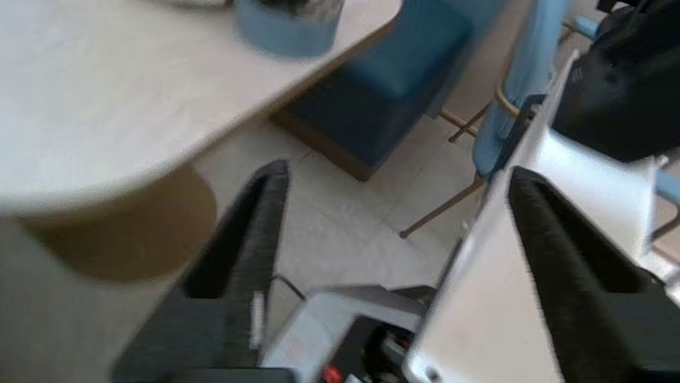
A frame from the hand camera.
Q1. Is the spot at pixel x=438, y=191 less than 250cm from the camera?
A1. Yes

Q2. Would you say the spot at pixel x=10, y=139 sits under 80cm away from the camera?
A2. Yes

Q3. Between the spot at pixel x=438, y=191 and the spot at pixel x=148, y=72, how far is it?
A3. 122.3cm

Q4. Depth reading at the spot at pixel x=148, y=72?
A4. 42.3cm

